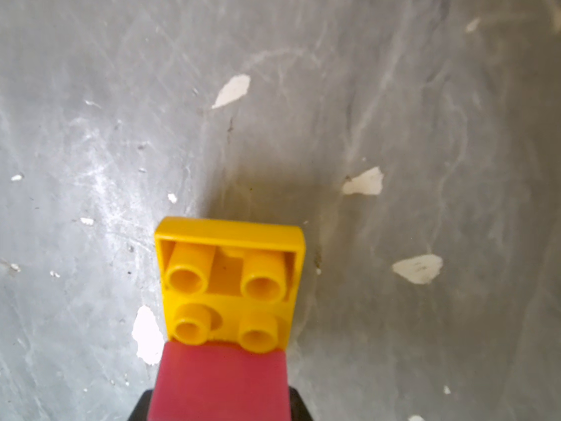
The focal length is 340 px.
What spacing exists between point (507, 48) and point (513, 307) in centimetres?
5.9

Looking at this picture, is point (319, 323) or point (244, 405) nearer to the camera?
point (244, 405)

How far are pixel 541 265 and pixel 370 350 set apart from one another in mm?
45

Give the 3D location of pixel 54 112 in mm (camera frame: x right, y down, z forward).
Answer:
(-58, -23, 77)

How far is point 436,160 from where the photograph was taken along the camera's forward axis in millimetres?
87

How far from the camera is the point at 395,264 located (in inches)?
3.71

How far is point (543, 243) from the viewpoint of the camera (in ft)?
0.31

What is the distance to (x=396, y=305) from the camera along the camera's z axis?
9.8 centimetres

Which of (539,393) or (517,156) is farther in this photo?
(539,393)

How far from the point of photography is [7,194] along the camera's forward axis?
82 millimetres

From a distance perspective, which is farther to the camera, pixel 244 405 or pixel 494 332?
pixel 494 332

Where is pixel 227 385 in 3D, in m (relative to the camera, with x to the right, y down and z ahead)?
(-0.012, 0.037, 0.076)

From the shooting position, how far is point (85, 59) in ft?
0.24

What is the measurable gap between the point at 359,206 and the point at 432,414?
0.220 feet

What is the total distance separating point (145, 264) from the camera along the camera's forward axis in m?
0.09

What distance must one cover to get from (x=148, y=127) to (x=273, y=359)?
6.2 cm

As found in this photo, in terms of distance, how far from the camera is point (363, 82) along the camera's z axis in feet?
0.26

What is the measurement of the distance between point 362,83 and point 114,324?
9.3 centimetres

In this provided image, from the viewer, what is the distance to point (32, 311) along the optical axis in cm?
9.4

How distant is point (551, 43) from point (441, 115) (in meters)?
0.02

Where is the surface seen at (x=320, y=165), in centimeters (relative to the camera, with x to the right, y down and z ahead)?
(0.9, -1.0, 8.5)
